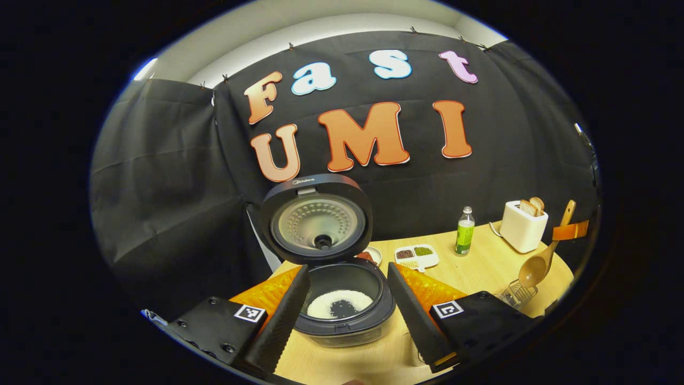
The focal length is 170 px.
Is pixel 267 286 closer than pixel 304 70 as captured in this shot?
Yes

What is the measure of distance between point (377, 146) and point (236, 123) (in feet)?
2.910

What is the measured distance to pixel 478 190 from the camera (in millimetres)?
583

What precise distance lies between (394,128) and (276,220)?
591 mm

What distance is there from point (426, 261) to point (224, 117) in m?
1.404

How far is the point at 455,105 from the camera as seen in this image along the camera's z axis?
1.664 ft

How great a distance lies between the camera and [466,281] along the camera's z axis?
0.339 meters

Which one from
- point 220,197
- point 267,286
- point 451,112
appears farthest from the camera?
point 220,197

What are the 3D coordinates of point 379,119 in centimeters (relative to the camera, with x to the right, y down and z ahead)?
(16.0, -35.5, 63.1)

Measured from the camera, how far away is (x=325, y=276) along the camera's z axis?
0.394 m

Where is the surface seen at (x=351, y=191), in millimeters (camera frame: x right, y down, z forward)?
(17, -7, 286)

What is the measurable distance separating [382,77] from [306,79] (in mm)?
374

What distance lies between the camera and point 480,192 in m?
0.584

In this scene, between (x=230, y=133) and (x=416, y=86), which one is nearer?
(x=416, y=86)

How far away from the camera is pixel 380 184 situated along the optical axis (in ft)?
2.358

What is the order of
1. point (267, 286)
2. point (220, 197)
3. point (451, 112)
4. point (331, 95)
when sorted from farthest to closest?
1. point (220, 197)
2. point (331, 95)
3. point (451, 112)
4. point (267, 286)

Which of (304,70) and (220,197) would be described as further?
(220,197)

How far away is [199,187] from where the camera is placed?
0.666 meters

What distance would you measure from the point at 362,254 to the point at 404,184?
375 millimetres

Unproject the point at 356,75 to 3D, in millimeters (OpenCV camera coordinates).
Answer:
(71, -612, 591)

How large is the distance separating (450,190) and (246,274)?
1.271 metres

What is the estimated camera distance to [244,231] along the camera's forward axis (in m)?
0.972

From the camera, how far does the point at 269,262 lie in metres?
1.175
